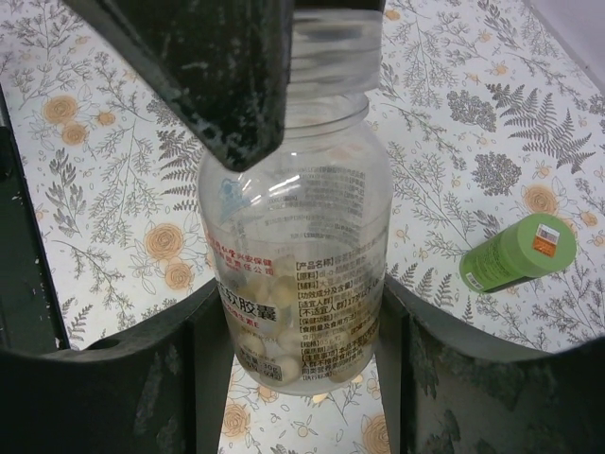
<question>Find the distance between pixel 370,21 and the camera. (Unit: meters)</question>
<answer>0.069 meters from the camera.</answer>
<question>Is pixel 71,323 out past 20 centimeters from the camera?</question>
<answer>Yes</answer>
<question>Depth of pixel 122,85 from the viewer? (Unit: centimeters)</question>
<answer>45.2 centimeters, roughly.</answer>
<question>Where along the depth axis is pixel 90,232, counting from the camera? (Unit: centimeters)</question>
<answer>I'd estimate 38.7 centimeters.</answer>
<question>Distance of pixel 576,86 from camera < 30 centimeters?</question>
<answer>No</answer>
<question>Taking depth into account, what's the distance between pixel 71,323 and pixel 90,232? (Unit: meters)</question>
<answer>I'd say 0.094 meters.</answer>
